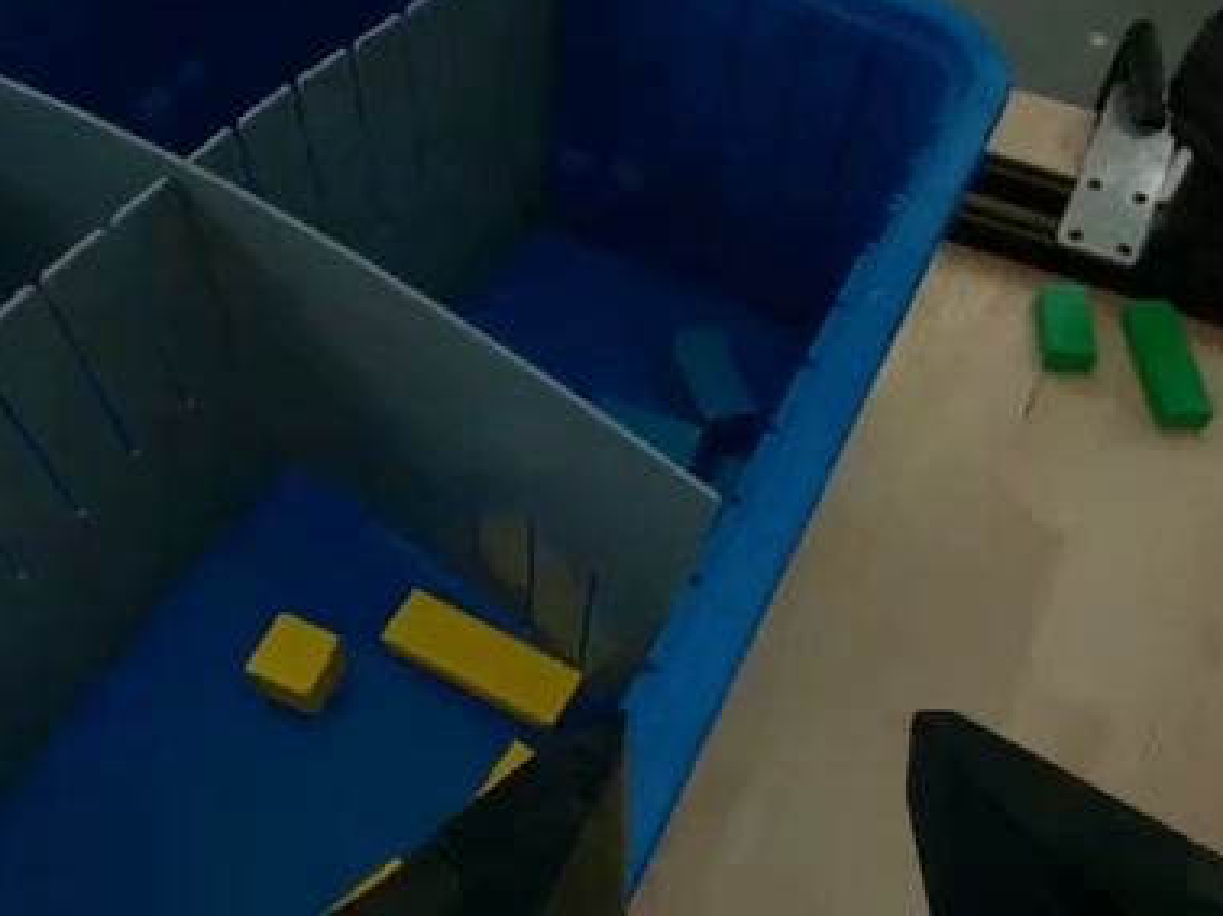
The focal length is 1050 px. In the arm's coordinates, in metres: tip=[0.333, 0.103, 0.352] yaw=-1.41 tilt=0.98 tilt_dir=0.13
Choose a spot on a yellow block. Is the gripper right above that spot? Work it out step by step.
Yellow block: pixel (435, 632)
Where the gripper would land: below the image
Gap right in the image ≈ -0.108 m
Gap up in the image ≈ 0.212 m
Image right, in the arm's axes = (cos(yaw), sin(yaw)) = (cos(-1.41), sin(-1.41)) = (0.160, -0.987)
Image up, in the arm's axes = (-sin(yaw), cos(yaw)) = (0.987, 0.160)
Move = gap right * image right + gap up * image up = -0.108 * (0.160, -0.987) + 0.212 * (0.987, 0.160) = (0.192, 0.141) m
New position = tip + move = (0.333, 0.103) + (0.192, 0.141) = (0.525, 0.244) m
Distance to move = sqrt(0.192^2 + 0.141^2) = 0.238 m
Lined up (within 0.02 m)? 0.238 >= 0.02, so no
